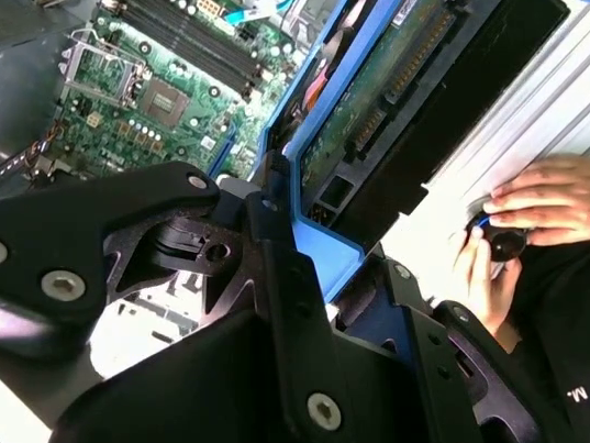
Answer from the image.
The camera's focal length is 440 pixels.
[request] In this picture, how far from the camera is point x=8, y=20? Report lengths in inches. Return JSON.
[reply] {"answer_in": 12.9}
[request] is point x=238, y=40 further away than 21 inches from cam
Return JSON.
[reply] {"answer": false}
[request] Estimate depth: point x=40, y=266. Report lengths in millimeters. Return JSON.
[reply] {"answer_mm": 66}
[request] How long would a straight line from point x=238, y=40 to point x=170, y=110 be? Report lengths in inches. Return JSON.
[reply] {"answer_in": 3.9}
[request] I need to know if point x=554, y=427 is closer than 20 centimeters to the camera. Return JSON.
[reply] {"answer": true}
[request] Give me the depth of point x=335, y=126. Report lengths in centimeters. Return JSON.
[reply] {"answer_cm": 13.9}
